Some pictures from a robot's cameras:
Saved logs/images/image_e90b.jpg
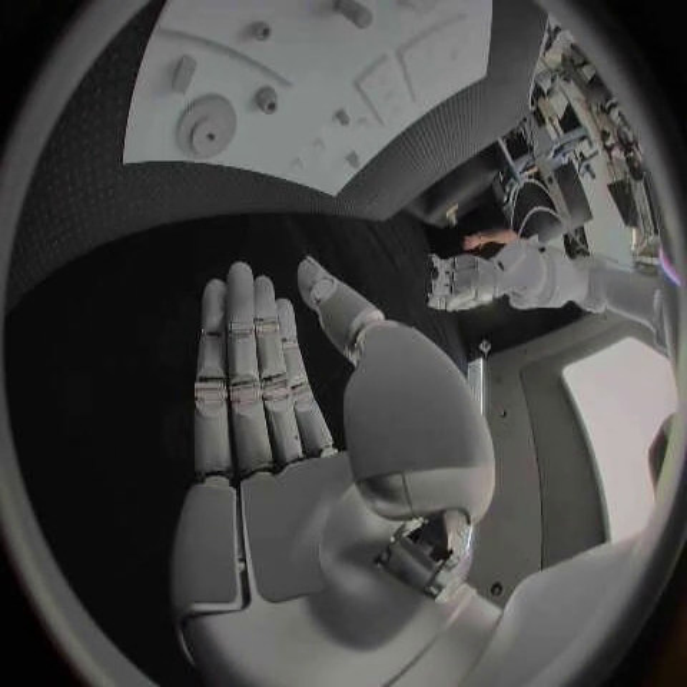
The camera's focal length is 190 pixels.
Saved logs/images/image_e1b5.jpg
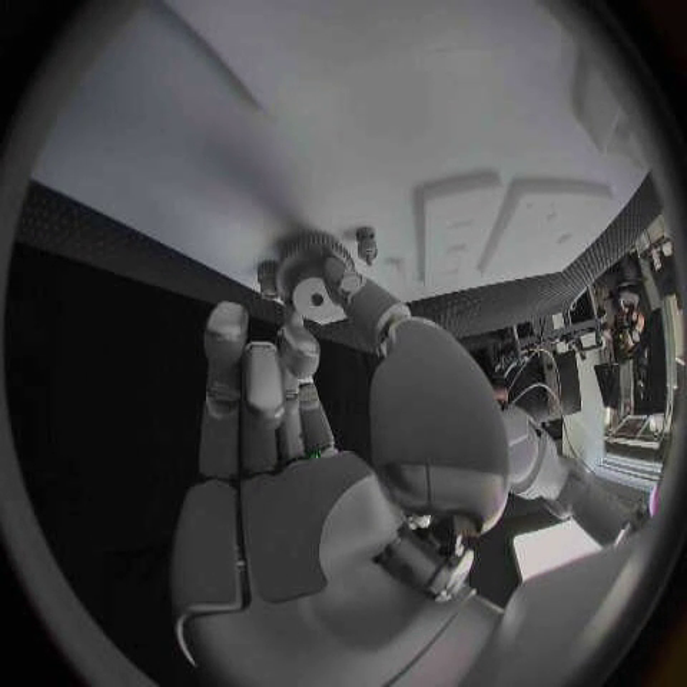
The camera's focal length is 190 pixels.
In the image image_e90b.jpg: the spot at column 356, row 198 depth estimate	18.3 in
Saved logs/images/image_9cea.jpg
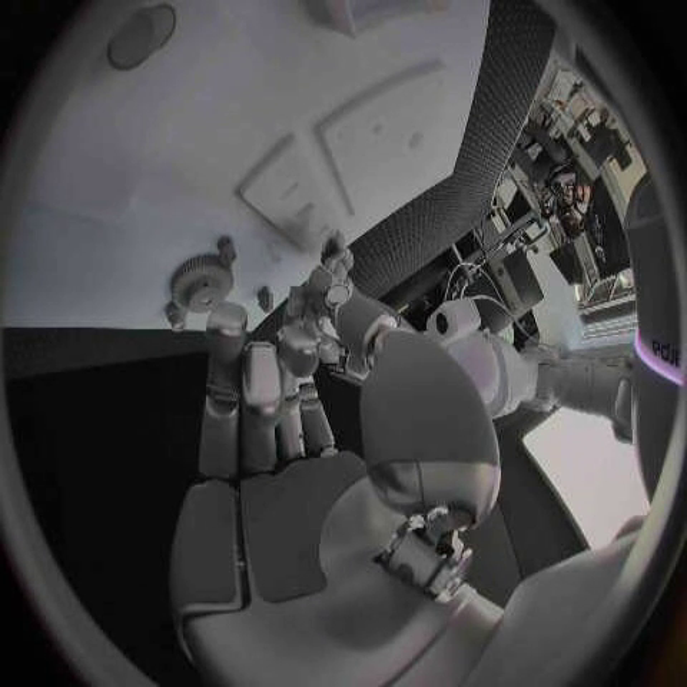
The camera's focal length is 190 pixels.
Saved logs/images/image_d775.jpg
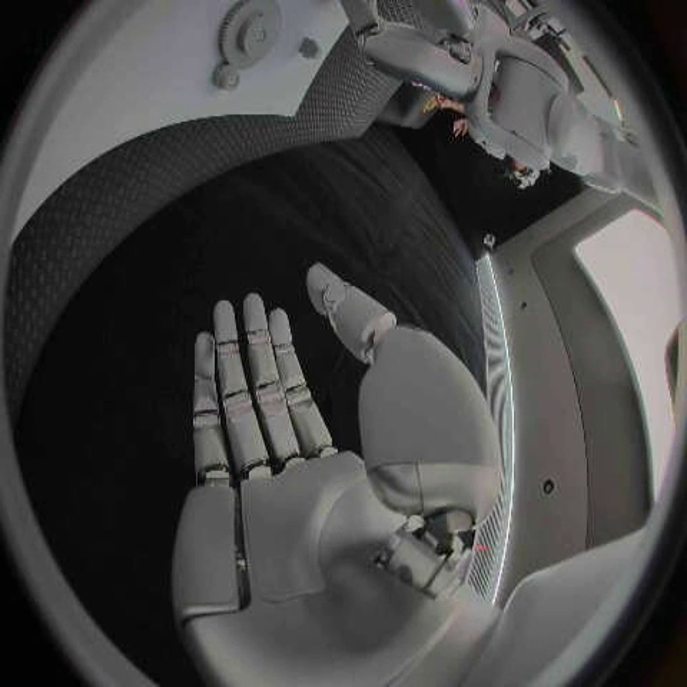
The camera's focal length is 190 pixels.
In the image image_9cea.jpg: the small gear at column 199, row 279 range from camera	5.4 in
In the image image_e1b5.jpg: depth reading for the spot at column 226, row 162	2.6 in
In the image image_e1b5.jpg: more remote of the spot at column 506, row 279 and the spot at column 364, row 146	The spot at column 506, row 279
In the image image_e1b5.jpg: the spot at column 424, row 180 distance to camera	3.4 in
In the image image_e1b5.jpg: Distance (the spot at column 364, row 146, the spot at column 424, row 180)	1.5 in
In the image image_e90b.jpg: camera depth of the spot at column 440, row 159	17.0 in
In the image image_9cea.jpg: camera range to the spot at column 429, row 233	14.9 in
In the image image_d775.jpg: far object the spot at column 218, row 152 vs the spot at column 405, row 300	The spot at column 405, row 300
